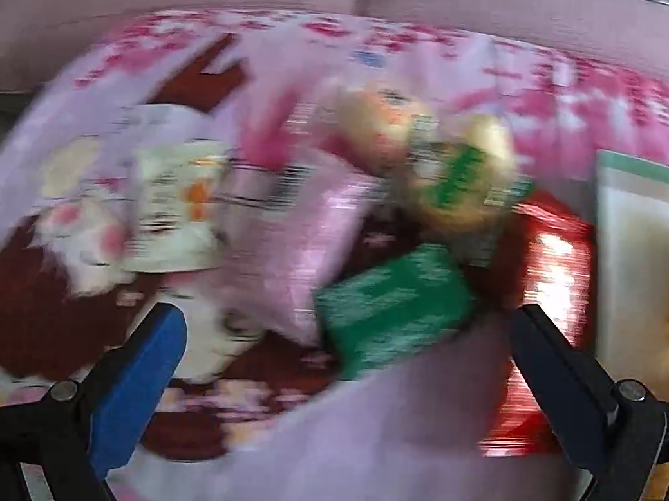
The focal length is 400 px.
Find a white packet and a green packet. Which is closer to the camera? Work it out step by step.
White packet: pixel (173, 211), depth ≈ 22.1 cm
Green packet: pixel (390, 314), depth ≈ 17.2 cm
Comparison: 17.2 < 22.1
Closer: green packet
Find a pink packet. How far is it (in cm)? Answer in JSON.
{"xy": [308, 242], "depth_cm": 18.8}
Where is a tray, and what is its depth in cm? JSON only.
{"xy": [642, 217], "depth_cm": 20.8}
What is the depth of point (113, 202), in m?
0.24
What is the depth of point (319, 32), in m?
0.34
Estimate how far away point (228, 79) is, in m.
0.30
